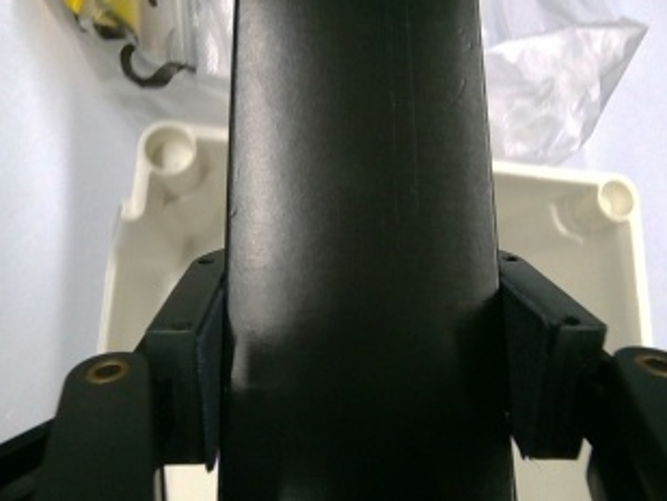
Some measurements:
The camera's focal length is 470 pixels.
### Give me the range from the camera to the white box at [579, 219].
8.0 inches

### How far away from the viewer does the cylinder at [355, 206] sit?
3.3 inches

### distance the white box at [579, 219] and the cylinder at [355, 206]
6.2 inches

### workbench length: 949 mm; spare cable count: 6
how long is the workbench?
the workbench is 949 mm long.

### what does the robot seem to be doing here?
gripping a black object

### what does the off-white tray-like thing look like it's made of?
it looks like it's made of molded plastic.

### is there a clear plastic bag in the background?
yes, there's clear plastic bagging near the top of the photo.

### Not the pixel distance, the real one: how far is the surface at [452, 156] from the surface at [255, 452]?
2.4 inches

